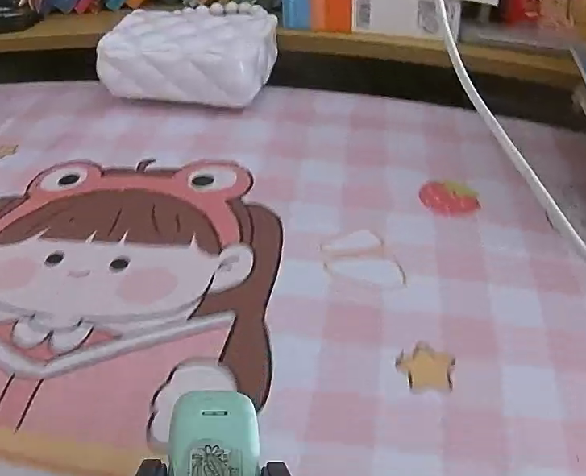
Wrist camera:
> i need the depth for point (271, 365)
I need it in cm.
23.8 centimetres
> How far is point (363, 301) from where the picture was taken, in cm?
27.0 centimetres
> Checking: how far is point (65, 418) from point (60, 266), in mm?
97 millimetres
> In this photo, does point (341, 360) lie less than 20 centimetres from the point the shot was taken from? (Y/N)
N
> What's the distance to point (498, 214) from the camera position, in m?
0.334 metres
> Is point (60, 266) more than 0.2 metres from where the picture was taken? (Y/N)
Y
